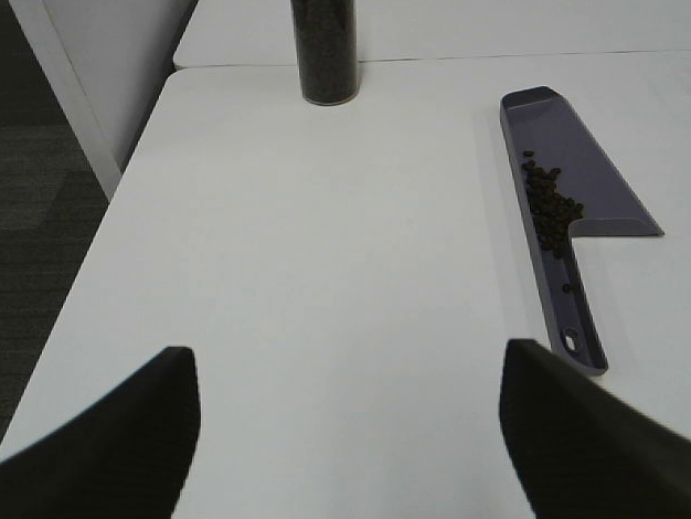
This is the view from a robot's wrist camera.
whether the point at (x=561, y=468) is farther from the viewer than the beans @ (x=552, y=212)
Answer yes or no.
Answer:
no
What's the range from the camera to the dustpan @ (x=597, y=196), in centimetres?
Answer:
49.5 centimetres
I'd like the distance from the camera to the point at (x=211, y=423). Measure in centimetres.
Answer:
37.8 centimetres
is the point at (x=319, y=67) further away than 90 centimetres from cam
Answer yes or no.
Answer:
no
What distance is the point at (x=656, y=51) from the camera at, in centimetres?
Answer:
63.3 centimetres
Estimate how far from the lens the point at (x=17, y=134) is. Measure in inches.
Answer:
75.4 inches
